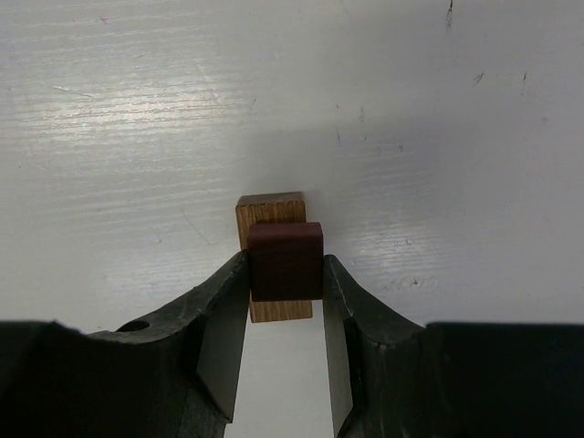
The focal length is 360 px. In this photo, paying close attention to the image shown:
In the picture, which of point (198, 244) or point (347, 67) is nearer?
point (347, 67)

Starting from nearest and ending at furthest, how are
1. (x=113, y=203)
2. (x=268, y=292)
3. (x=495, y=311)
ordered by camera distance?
(x=268, y=292), (x=113, y=203), (x=495, y=311)

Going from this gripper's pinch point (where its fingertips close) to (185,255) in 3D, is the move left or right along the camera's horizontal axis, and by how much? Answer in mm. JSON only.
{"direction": "left", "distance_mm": 49}

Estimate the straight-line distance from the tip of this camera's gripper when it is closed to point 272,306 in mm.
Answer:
25

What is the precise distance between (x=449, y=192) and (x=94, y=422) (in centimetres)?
16.0

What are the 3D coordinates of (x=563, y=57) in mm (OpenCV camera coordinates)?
(111, -67, 149)

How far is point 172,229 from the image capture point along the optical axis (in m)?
0.168

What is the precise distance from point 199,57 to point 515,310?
0.200 metres

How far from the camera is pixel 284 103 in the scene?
0.151 m

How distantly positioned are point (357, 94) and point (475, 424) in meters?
0.140

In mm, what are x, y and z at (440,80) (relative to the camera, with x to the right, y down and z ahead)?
(59, -57, 150)

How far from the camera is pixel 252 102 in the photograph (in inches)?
5.92

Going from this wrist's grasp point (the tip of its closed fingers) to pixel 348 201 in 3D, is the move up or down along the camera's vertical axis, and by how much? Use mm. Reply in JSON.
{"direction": "up", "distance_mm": 26}

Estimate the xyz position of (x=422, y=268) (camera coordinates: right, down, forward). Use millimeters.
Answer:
(62, 26, 180)

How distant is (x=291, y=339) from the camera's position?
0.192 metres

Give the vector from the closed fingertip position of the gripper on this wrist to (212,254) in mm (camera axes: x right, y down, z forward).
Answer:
(-37, -1, 24)

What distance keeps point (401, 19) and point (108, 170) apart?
0.139 m

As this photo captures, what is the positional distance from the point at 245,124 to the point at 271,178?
26 mm

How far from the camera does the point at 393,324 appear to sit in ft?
0.254

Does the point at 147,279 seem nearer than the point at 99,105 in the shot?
No

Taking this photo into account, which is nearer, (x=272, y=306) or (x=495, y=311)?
(x=272, y=306)

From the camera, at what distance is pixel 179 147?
0.510ft

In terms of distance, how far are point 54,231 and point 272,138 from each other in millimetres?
111

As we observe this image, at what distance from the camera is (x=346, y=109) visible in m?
0.153

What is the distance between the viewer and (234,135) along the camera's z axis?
155mm

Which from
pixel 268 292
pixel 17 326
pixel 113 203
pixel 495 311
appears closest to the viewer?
pixel 17 326

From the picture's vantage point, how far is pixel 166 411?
6.3 centimetres
